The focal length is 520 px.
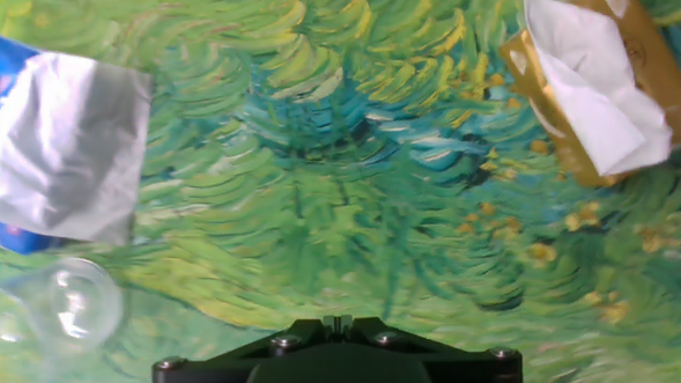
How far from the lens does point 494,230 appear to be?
43.4 cm

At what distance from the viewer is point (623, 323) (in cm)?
44.0

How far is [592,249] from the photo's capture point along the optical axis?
437mm

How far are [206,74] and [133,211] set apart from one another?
0.12 metres

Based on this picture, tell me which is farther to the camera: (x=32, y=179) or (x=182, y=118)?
(x=182, y=118)

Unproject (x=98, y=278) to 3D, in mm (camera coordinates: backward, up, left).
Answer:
(-424, -69, 193)

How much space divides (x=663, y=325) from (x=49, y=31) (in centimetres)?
55.9

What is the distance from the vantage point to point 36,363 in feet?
1.40

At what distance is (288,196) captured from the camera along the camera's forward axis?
0.43m

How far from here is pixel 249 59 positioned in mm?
425

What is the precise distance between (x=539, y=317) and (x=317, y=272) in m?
0.19

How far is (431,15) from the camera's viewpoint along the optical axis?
428 mm

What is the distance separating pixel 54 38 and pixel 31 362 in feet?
0.85

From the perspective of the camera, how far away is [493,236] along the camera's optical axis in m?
0.43

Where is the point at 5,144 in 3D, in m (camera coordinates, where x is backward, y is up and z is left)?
(-0.363, 0.033, 0.230)

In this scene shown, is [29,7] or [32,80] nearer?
[32,80]

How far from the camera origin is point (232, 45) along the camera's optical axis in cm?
42.4

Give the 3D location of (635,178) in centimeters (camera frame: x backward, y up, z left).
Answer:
(-43.8, 1.1, -24.8)

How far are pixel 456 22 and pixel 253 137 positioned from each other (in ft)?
0.63

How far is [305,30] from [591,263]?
30.6cm

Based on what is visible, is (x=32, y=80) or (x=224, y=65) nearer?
(x=32, y=80)
